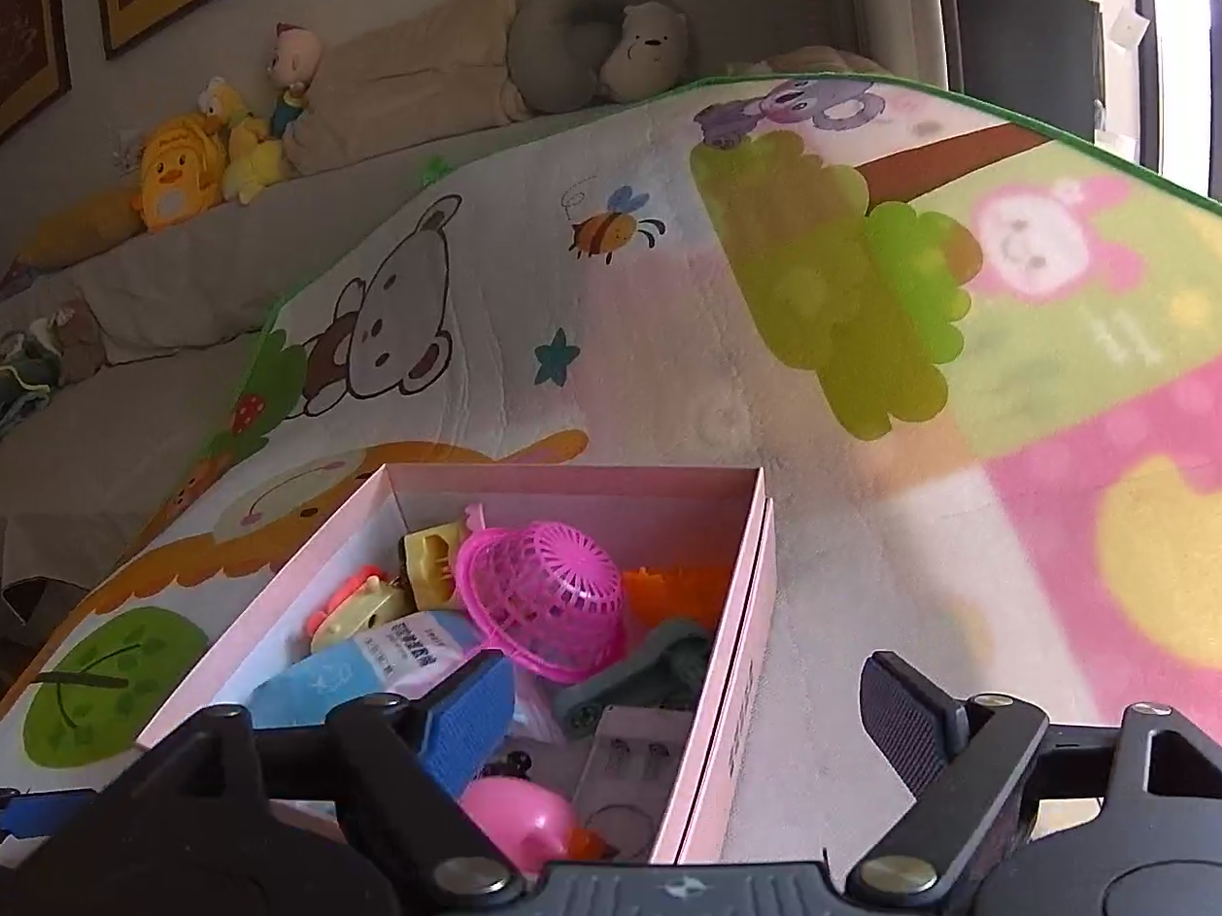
What's the pink basket's width? Round it. Tell me briefly.
Roughly 6 centimeters.

need distance the pink box at column 651, row 515 to the pink basket at column 542, row 590
Round it. Tell me briefly.
Just about 6 centimeters.

From where this photo was taken, how far away is the pink box? Round it. Tell me briefly.
31 centimeters, roughly.

what is distance of the pink basket to the camera
Round it. Tell me briefly.
Depth: 26 centimeters.

